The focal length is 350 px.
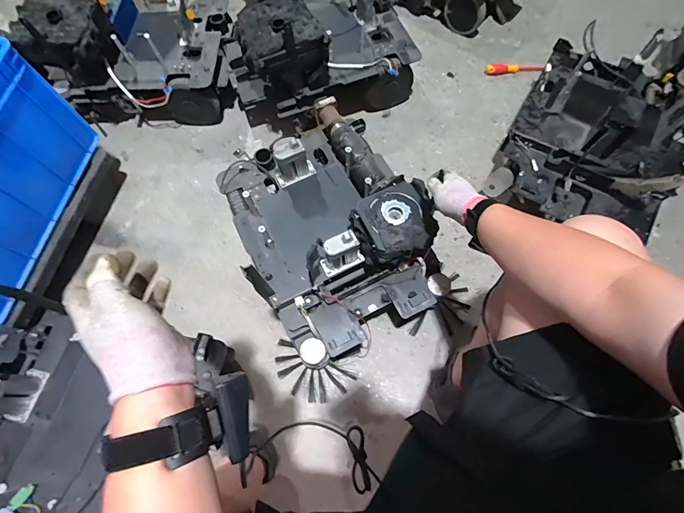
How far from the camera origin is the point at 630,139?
836 mm

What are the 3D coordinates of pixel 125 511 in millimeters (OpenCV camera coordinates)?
(-144, 170, 234)

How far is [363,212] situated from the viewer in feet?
2.517

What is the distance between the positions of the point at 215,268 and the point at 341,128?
0.532m

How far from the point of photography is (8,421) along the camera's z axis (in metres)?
0.725

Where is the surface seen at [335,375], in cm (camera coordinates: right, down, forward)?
(-1.8, 30.1, 89.1)

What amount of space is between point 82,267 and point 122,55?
2.152 feet

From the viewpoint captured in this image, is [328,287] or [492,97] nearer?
[328,287]

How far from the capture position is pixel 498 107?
119.6 centimetres

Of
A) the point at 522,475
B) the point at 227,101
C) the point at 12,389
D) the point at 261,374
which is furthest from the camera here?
the point at 227,101

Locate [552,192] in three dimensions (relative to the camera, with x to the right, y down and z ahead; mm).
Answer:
(559, -171, 933)

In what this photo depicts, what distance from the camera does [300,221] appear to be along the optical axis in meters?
0.871

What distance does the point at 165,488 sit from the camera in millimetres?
242

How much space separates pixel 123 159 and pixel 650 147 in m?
1.521

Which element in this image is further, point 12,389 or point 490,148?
point 490,148

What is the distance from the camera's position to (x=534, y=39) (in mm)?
1226

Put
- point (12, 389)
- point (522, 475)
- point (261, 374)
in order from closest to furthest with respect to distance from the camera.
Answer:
point (522, 475) → point (12, 389) → point (261, 374)

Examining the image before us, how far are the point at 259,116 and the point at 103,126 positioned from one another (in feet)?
1.750

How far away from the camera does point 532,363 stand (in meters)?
0.463

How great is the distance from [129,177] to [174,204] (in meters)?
0.191

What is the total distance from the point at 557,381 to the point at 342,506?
0.610m

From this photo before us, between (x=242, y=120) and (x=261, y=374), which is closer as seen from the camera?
(x=261, y=374)

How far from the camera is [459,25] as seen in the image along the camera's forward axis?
125.6 cm
